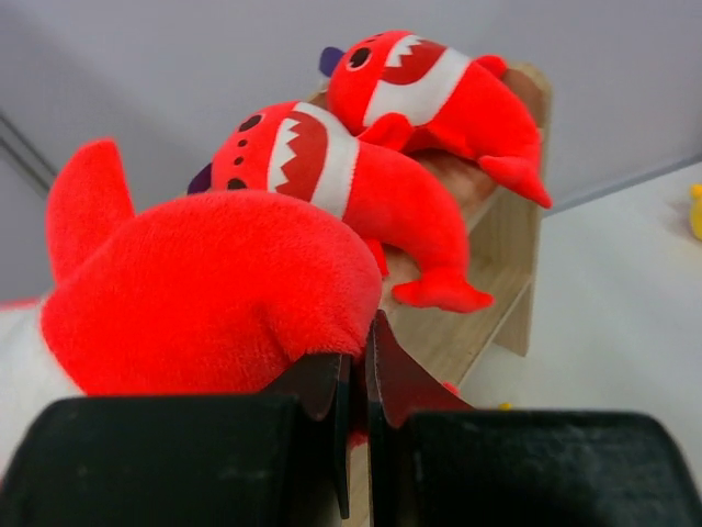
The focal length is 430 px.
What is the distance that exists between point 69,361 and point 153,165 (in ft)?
1.920

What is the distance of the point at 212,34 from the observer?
0.538 meters

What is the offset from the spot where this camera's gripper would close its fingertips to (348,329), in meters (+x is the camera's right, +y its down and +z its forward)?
(-0.003, -0.002, -0.036)

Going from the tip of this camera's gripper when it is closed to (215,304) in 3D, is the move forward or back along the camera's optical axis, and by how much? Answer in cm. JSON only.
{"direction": "back", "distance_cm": 3.2}

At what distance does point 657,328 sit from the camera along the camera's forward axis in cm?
67.2

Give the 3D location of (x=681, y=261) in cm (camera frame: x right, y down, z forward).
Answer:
(56.5, -0.4, 73.6)

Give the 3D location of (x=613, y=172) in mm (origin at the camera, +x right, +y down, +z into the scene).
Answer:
(523, -185, 863)

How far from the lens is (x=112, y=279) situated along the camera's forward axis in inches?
4.71

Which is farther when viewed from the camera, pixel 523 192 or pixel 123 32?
pixel 123 32

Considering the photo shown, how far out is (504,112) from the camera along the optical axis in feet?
1.111

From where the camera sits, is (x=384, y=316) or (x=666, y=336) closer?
(x=384, y=316)

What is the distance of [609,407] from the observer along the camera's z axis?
0.033 m

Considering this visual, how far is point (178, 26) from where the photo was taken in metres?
0.523

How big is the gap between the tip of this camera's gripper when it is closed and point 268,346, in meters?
0.042

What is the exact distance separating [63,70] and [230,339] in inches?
23.05

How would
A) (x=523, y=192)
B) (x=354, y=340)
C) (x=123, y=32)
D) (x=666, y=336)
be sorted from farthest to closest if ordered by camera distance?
(x=666, y=336) > (x=123, y=32) > (x=523, y=192) > (x=354, y=340)

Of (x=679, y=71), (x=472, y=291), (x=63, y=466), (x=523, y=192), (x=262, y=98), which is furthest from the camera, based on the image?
(x=679, y=71)

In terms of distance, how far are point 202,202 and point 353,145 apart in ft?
0.608

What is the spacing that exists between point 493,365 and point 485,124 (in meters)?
0.471

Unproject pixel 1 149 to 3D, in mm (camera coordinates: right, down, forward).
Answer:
(-456, -147, 544)

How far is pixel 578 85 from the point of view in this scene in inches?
27.73

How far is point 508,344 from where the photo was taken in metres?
0.702

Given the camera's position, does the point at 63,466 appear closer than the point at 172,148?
Yes

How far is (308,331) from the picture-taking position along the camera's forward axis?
0.110 meters

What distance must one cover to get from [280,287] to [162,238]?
0.121 ft

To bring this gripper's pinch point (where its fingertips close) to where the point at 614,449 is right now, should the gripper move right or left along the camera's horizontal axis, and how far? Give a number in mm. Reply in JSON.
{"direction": "right", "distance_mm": 18}

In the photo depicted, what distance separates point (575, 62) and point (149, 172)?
68.4 centimetres
